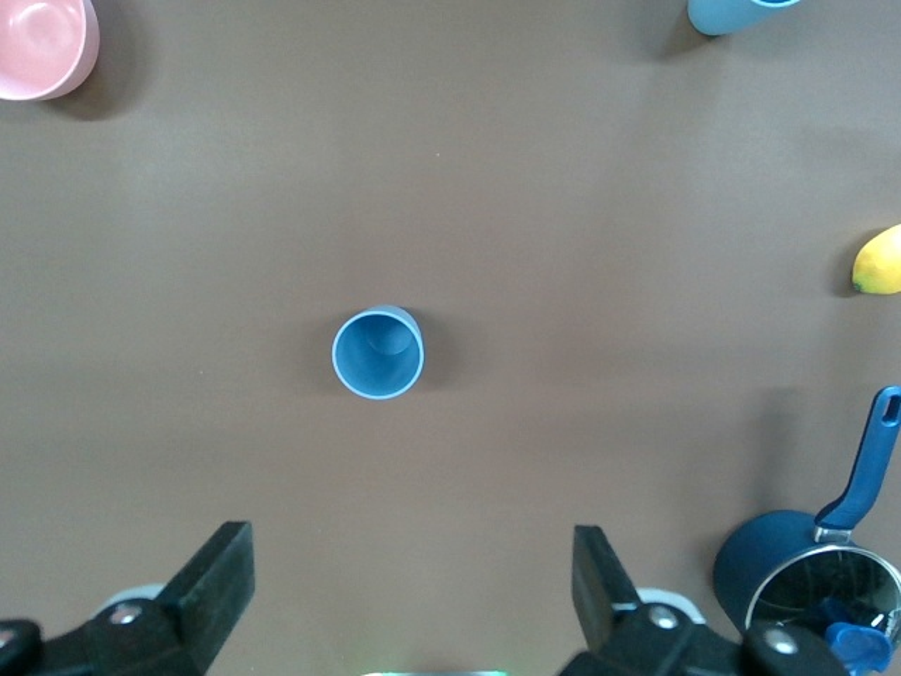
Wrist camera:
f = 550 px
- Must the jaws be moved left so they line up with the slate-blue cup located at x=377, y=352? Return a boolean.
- True
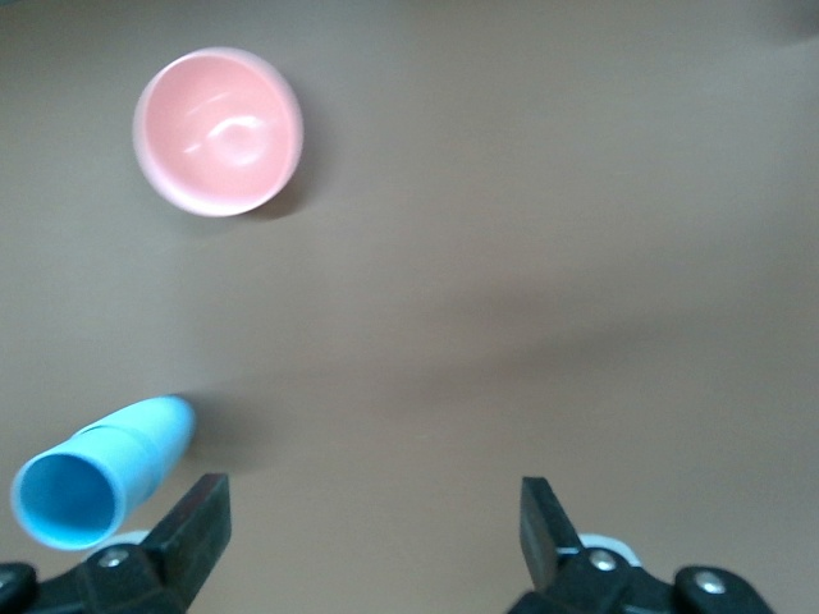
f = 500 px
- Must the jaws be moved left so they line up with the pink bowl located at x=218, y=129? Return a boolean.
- True
